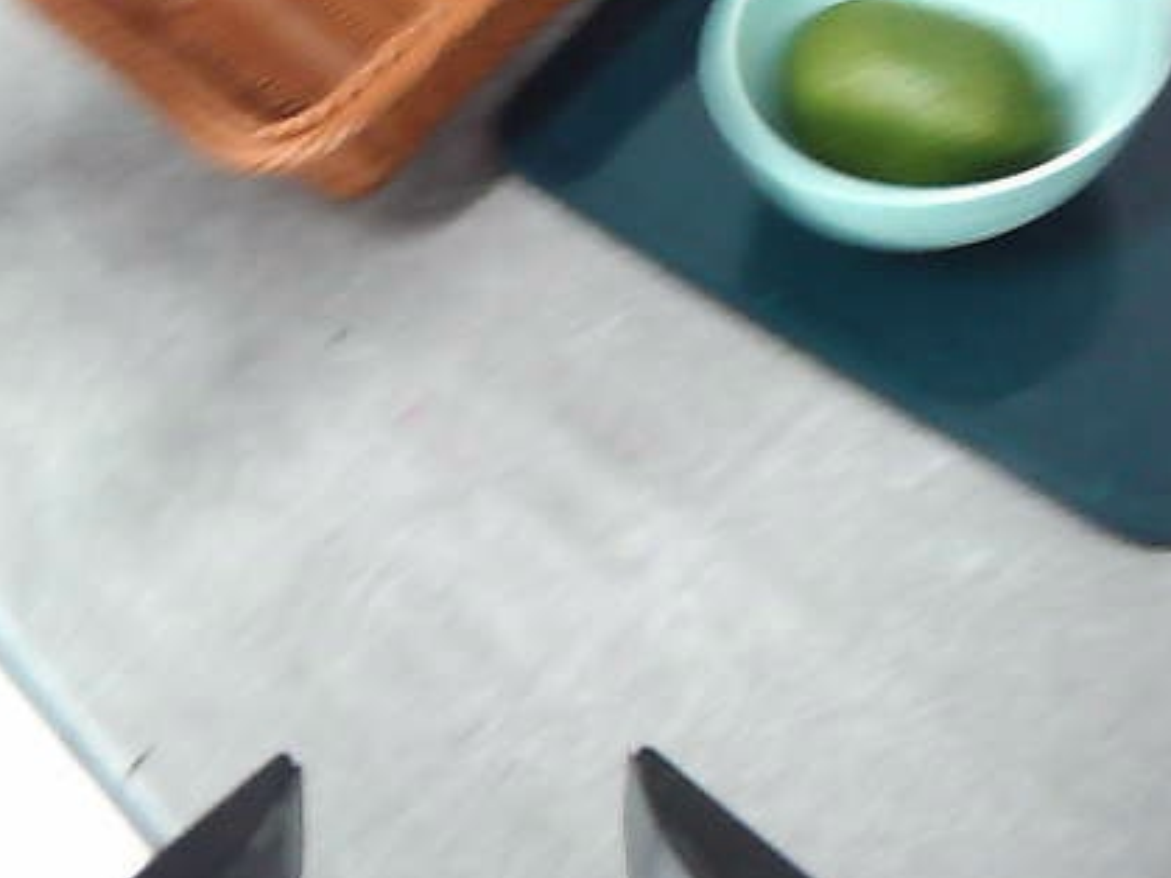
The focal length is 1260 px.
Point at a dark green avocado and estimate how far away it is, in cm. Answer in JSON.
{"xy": [912, 88], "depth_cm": 35.2}
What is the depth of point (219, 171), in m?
0.489
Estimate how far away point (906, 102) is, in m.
0.354
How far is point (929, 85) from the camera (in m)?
0.351
